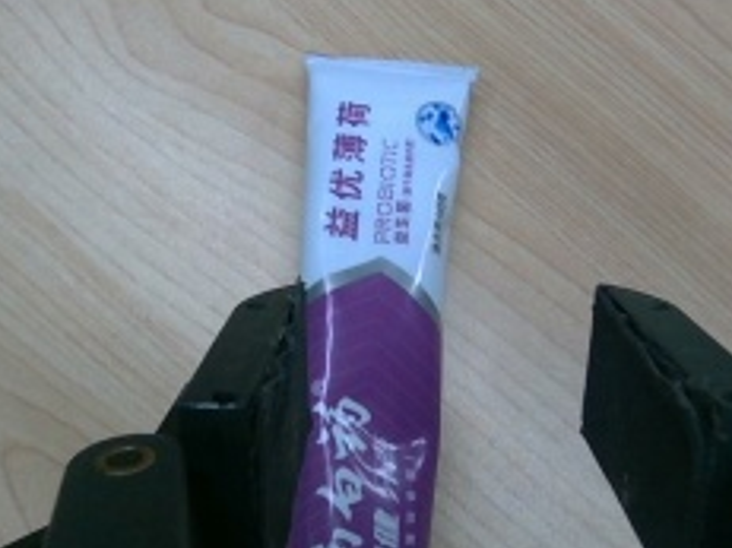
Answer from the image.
Who's farther from the camera here, the surface at x=546, y=178 or the surface at x=137, y=416?
a: the surface at x=137, y=416
b: the surface at x=546, y=178
b
Determine whether the surface at x=128, y=71 is positioned at a distance of less than 10 inches from the camera.
a: No
b: Yes
b
which one is more distant the surface at x=321, y=435 or the surface at x=26, y=242
a: the surface at x=26, y=242
b: the surface at x=321, y=435
a
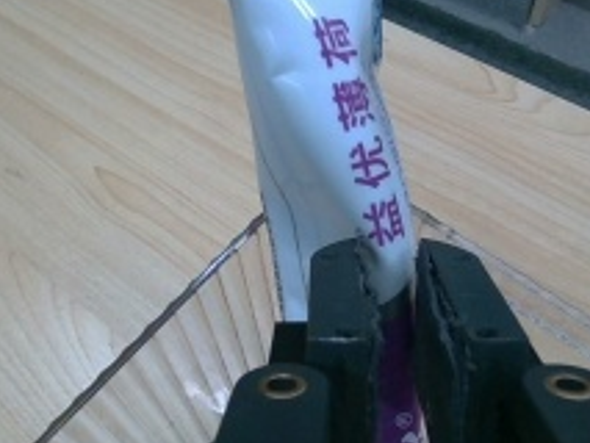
Who's farther from the camera here, the surface at x=549, y=170 or the surface at x=555, y=408?
a: the surface at x=549, y=170
b: the surface at x=555, y=408
a
Determine whether the surface at x=544, y=20 is positioned at a distance of less than 110 inches from the camera.
a: No
b: Yes
b
which one is more distant the surface at x=466, y=26 or the surface at x=519, y=264
a: the surface at x=519, y=264
b: the surface at x=466, y=26
b
